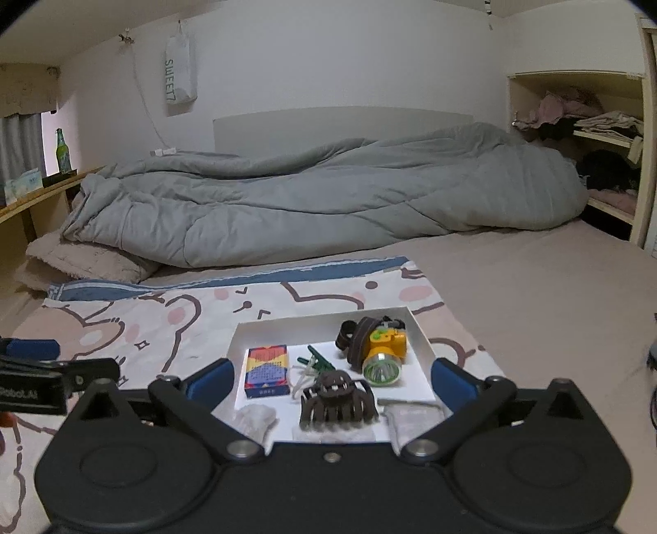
Between the shallow white box located at (320, 325) and the yellow headlamp located at (384, 349), which is nearer the lens?
The yellow headlamp
Let me know the depth of the bear-print cloth located at (172, 324).
52.7 cm
Which of the colourful card pack located at (266, 371) and the white crumpled wad located at (257, 416) is at the front, depth-wise?
The white crumpled wad
Work out how far pixel (446, 74) is from the camera's viewpoint.
107.9 cm
Ranking the green clip located at (316, 360) and pixel (423, 96) by distance from the camera, which comes out farther?
Pixel (423, 96)
When you look at this photo, can you tell me which of the two, pixel (442, 291) or pixel (444, 176), is positioned farther away from the camera that took it?
Pixel (444, 176)
How far does the camera sit from pixel (562, 265)?
64.1 cm
Need depth of pixel (147, 345) from the camera.
48.3 cm
